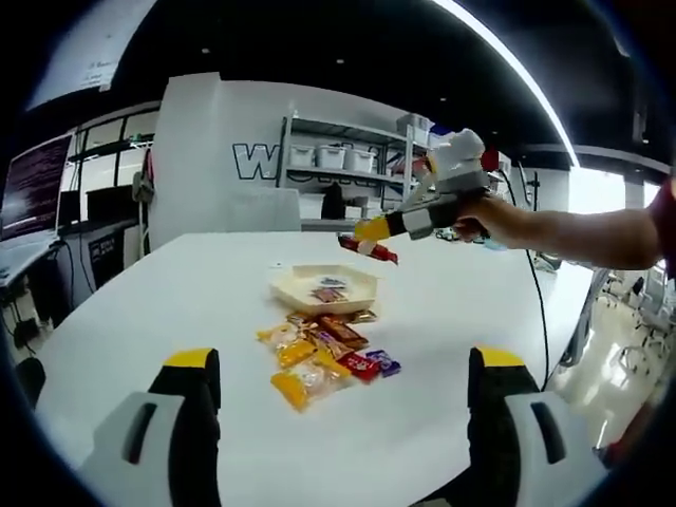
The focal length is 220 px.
**Distance of pixel <293, 217> from the lens? Reply in plain English.**
Measured from the camera, pixel <293, 217> is 1.37 m away.

**Okay, pixel <257, 369> versus pixel <413, 185>: which one's closer to the camera? Reply in plain English.**
Out of pixel <257, 369> and pixel <413, 185>, closest to the camera is pixel <257, 369>.

**between pixel <519, 330> and pixel <218, 100> which is further from camera
Reply in plain English.**
Of the pair pixel <519, 330> and pixel <218, 100>, the one farther out is pixel <218, 100>.

**Does the gap between the lens and pixel <479, 355> exceed 0.06 m? True or false?**
True

**what's the real distance pixel <519, 330> to pixel <293, 217>
Reply in plain English.**
Going straight from pixel <519, 330> to pixel <293, 217> covers 1.30 m.

**Need depth of pixel <235, 96> from the camera. Reply in plain English.**
From where the picture was taken, pixel <235, 96> is about 2.12 m away.

